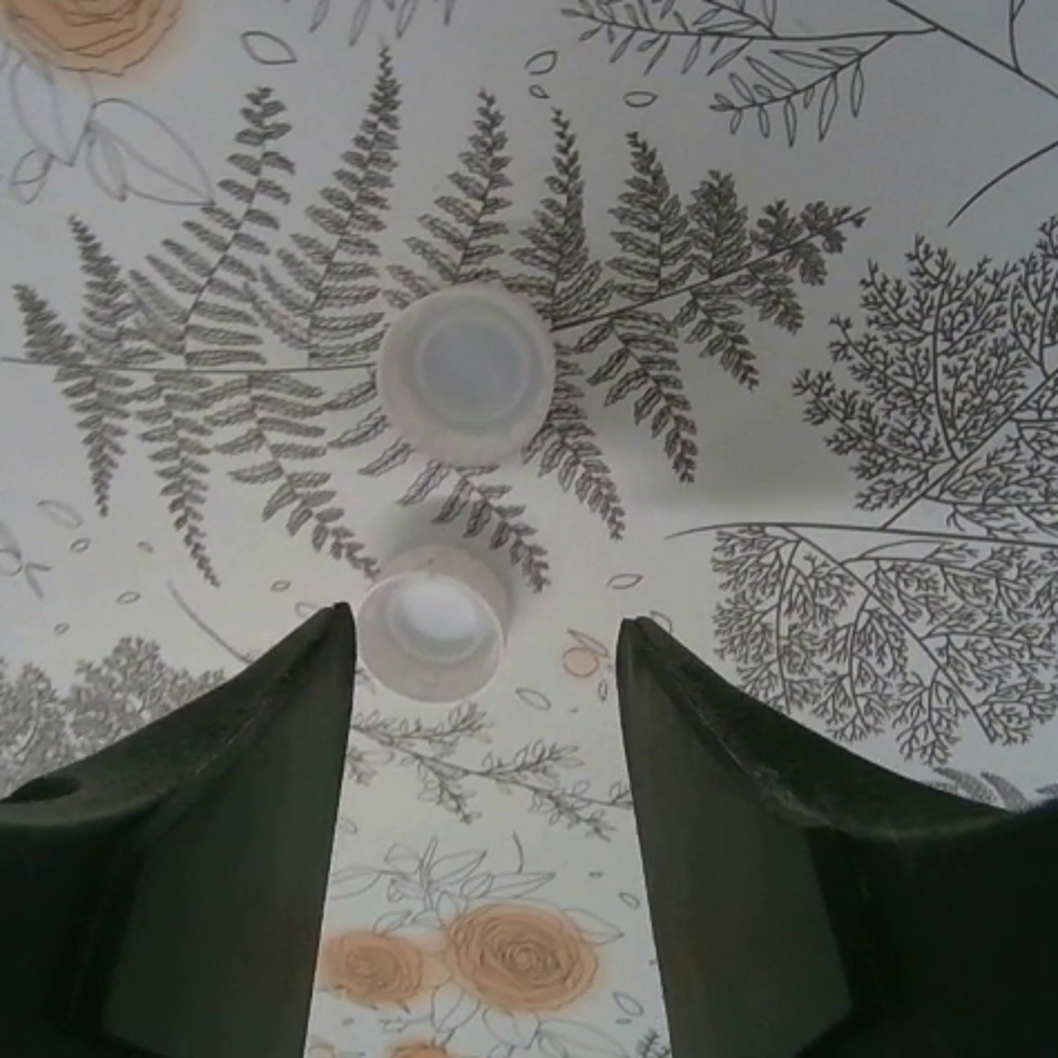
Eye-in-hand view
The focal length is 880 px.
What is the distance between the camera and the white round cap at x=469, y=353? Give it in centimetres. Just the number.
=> 15.3
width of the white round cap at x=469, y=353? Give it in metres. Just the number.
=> 0.032
